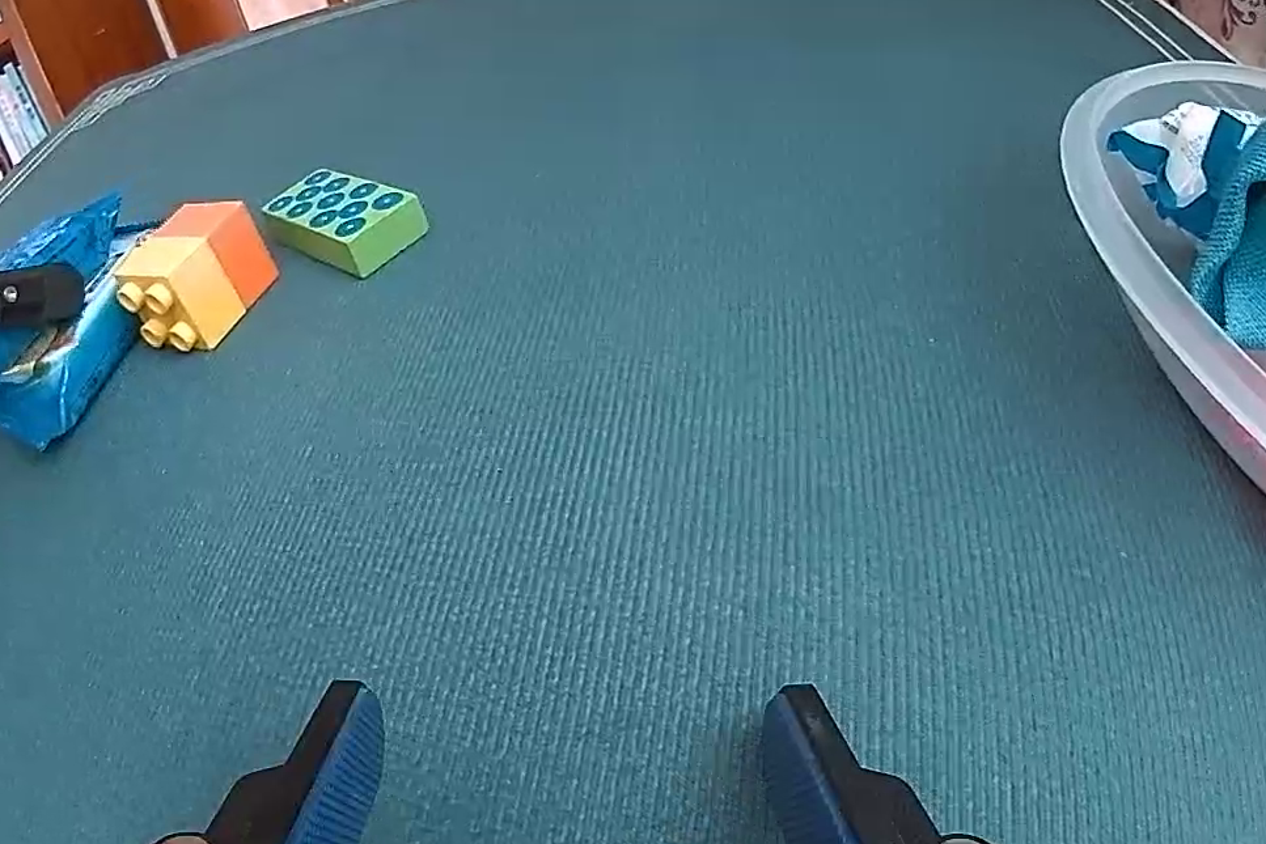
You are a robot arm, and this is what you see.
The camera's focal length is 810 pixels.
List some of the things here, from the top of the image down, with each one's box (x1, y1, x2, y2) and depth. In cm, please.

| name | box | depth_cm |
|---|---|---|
| green toy block | [262, 169, 428, 277] | 23.3 |
| orange and yellow block | [115, 202, 278, 352] | 21.8 |

